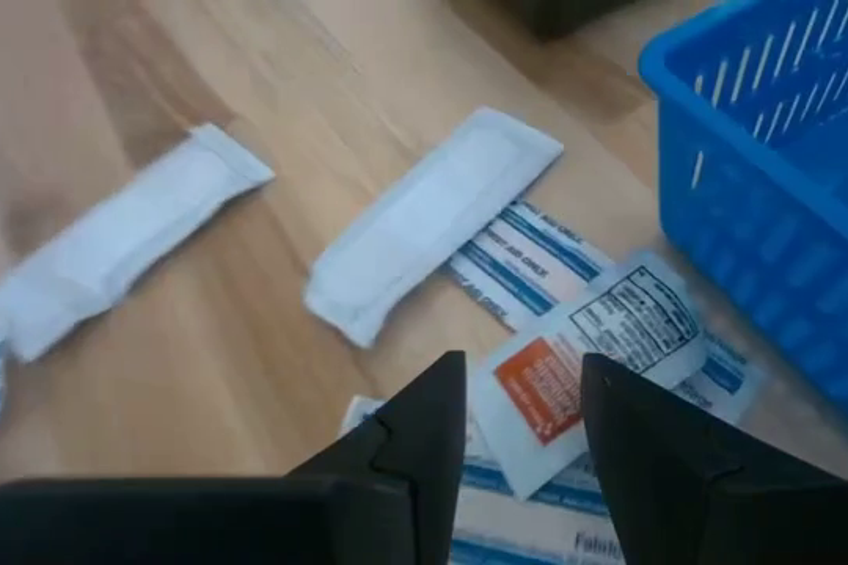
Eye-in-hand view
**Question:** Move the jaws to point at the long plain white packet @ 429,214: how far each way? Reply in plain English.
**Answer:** Move the gripper 26 mm left and 21 mm up.

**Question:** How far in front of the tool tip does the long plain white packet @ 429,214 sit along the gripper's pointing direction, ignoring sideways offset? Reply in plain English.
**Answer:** About 57 mm, forward only.

